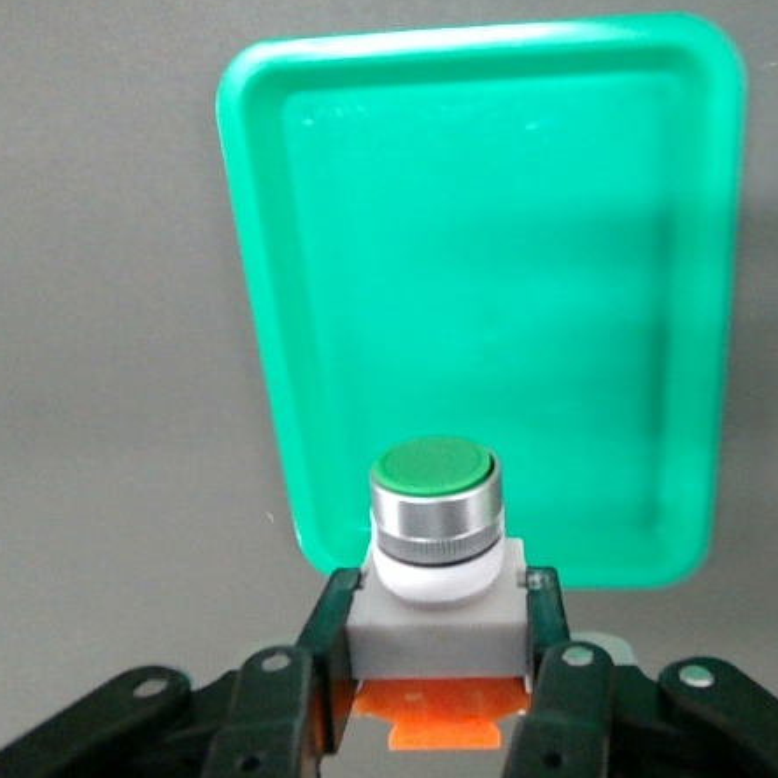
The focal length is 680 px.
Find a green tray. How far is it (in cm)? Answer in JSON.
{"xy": [486, 214], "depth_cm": 37.7}
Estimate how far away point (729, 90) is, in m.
0.321
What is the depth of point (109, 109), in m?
0.373
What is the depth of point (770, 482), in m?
0.428
